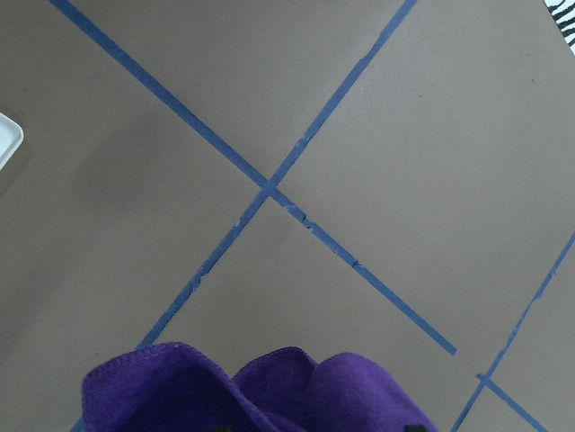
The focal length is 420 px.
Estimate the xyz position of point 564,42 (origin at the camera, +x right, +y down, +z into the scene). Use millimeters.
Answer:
(355, -225, 533)

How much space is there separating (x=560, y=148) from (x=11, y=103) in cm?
61.6

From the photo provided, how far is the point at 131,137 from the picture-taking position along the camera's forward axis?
34.4 centimetres

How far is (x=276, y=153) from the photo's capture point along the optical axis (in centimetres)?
39.6

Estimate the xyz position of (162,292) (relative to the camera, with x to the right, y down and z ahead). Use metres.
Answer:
(-0.111, 0.065, 0.368)

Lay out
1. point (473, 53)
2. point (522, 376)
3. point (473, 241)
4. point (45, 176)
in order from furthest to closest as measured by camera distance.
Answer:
point (522, 376), point (473, 241), point (473, 53), point (45, 176)

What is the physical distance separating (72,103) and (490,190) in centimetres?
45.9

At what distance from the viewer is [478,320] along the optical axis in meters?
0.528

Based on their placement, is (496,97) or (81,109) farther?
(496,97)

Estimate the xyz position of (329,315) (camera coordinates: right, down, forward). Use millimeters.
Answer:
(43, 102, 440)

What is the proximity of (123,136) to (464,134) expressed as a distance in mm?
368

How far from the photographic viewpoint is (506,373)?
1.841ft

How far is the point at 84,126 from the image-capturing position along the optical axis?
33.0cm

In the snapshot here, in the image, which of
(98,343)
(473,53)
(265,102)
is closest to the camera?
(98,343)

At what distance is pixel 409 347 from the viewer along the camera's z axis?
48.8 cm

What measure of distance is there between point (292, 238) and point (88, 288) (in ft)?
0.610

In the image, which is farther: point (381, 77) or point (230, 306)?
point (381, 77)

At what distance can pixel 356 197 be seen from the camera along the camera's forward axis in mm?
436

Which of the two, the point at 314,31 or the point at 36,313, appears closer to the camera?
the point at 36,313

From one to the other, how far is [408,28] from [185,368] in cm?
41.3

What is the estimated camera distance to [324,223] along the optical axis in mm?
425

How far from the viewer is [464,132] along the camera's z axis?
48.3 centimetres

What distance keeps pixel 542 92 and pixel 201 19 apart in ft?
1.412
